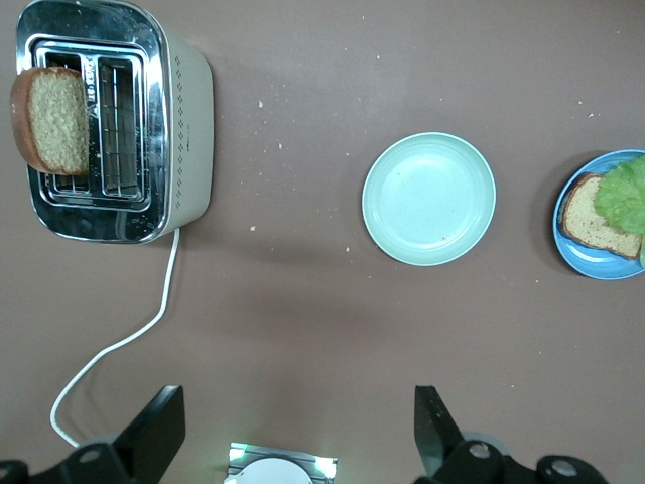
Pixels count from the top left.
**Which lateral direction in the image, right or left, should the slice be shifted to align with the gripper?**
right

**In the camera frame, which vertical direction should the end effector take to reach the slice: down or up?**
up

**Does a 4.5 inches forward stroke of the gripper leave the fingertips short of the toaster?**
Yep.

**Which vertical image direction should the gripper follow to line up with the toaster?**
up

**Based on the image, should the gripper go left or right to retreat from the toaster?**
right

